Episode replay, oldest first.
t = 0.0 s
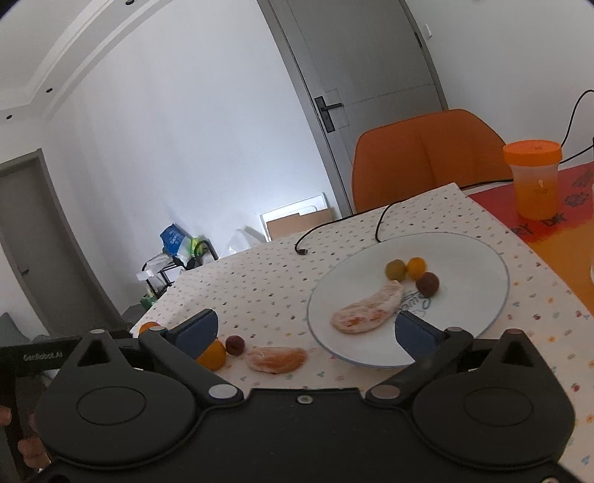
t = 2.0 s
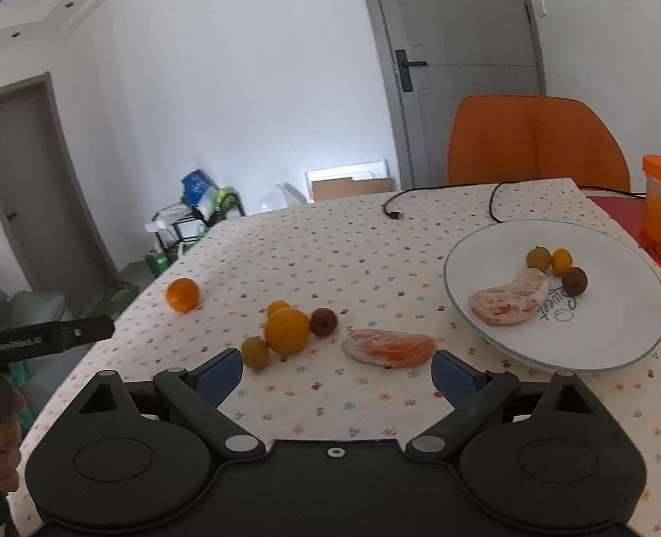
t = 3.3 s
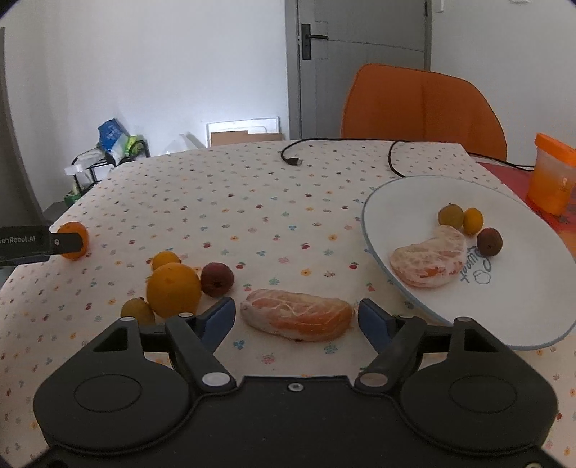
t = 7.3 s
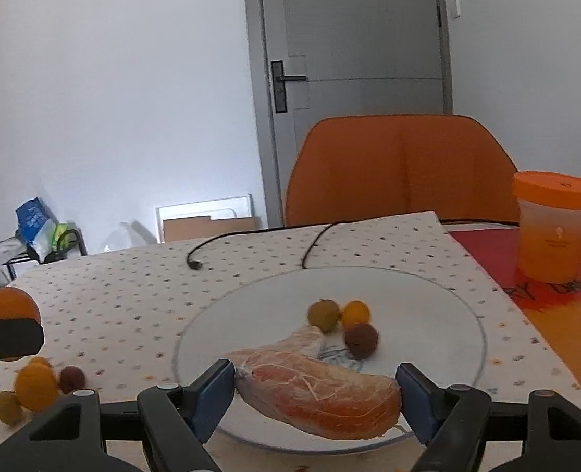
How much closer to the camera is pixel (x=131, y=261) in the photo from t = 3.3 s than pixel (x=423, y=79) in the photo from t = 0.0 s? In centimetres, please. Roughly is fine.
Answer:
116
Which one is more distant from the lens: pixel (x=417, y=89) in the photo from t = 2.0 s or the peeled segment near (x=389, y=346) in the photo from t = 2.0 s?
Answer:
pixel (x=417, y=89) in the photo from t = 2.0 s
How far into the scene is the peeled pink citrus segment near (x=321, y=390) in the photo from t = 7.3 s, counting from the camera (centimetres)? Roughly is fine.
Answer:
12
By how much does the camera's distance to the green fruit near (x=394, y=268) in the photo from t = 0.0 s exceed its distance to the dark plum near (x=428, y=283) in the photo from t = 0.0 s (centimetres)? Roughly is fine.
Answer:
5
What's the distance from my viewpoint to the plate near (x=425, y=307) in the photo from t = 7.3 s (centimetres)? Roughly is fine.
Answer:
28
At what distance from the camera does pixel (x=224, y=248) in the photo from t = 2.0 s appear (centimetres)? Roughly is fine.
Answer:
50
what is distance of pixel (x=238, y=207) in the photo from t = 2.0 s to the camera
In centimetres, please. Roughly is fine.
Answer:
195
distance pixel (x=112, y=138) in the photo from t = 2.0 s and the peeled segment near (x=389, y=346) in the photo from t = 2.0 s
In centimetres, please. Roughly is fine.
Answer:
257
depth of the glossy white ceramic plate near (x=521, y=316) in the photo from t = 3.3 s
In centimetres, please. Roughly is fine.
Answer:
14
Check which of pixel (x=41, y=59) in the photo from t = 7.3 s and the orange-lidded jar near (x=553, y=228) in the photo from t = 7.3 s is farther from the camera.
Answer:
pixel (x=41, y=59) in the photo from t = 7.3 s
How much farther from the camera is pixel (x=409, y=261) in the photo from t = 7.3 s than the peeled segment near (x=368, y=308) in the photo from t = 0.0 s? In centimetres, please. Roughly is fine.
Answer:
17
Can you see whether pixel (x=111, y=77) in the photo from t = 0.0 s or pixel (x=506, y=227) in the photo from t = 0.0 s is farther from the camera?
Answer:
pixel (x=111, y=77) in the photo from t = 0.0 s
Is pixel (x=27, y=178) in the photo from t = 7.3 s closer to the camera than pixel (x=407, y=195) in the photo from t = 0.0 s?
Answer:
No.
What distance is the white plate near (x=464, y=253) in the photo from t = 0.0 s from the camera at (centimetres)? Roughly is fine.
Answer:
28
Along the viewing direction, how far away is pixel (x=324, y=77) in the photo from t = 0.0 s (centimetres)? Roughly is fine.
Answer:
146
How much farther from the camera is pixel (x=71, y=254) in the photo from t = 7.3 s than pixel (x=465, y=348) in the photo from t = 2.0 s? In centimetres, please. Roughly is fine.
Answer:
156
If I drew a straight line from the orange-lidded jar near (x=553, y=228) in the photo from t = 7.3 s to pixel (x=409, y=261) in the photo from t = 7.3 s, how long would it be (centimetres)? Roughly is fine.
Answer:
17
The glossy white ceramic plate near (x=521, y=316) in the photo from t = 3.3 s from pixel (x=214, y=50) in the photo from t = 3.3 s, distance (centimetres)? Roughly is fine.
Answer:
175
